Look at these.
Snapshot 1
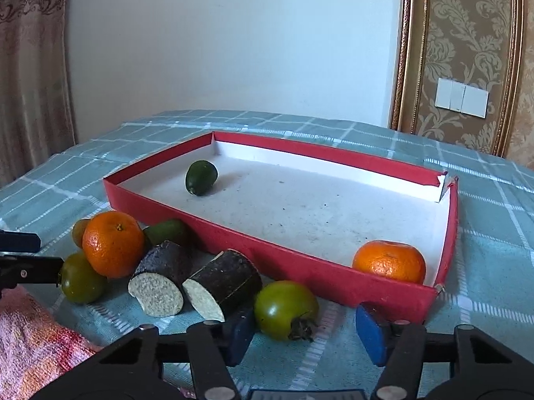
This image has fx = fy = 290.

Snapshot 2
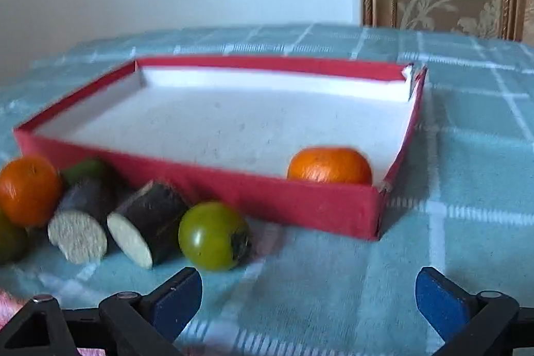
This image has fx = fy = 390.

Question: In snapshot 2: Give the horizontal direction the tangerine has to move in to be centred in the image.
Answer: right

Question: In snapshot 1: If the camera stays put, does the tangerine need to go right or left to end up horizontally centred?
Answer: left

